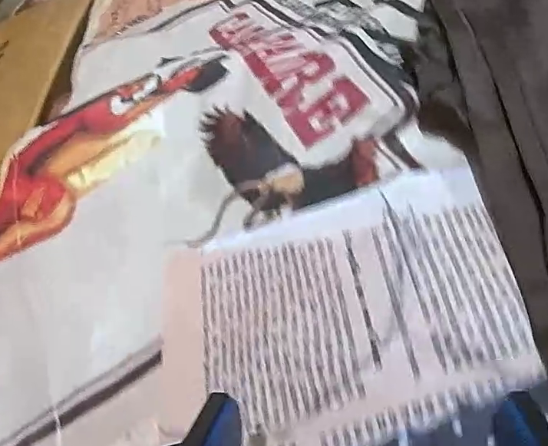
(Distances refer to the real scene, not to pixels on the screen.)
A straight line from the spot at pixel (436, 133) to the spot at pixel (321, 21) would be 0.173 meters long.
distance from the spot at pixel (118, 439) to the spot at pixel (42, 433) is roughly 0.049 meters
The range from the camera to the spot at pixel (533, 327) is 0.127 meters.
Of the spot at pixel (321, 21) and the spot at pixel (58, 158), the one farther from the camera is the spot at pixel (321, 21).
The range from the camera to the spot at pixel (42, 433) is 0.185 meters.
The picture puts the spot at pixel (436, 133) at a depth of 0.199 meters.
